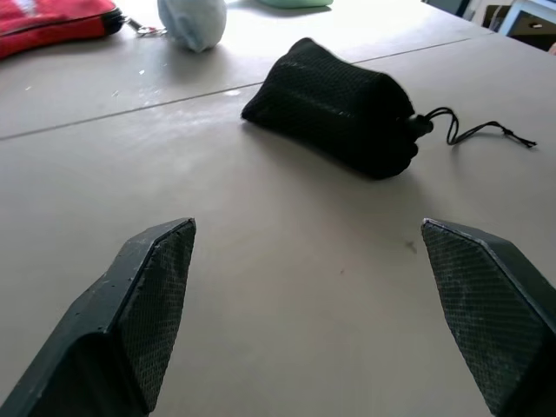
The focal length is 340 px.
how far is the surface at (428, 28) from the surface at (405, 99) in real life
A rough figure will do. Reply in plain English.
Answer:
As the crow flies, the surface at (405, 99) to the surface at (428, 28) is 17 inches.
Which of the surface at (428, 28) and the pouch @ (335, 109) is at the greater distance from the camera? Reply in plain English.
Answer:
Of the pair the surface at (428, 28) and the pouch @ (335, 109), the one farther out is the surface at (428, 28).
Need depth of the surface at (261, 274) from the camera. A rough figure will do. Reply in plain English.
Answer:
Measured from the camera, the surface at (261, 274) is 7 inches away.
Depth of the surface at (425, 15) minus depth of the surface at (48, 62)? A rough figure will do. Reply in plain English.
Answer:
Compared with the surface at (48, 62), the surface at (425, 15) is farther from the lens by 13 inches.
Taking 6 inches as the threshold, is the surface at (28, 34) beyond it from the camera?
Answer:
yep
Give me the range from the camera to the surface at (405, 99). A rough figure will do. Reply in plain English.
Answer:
The image puts the surface at (405, 99) at a depth of 9 inches.
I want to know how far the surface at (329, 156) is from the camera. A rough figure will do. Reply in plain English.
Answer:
The distance between the lens and the surface at (329, 156) is 10 inches.
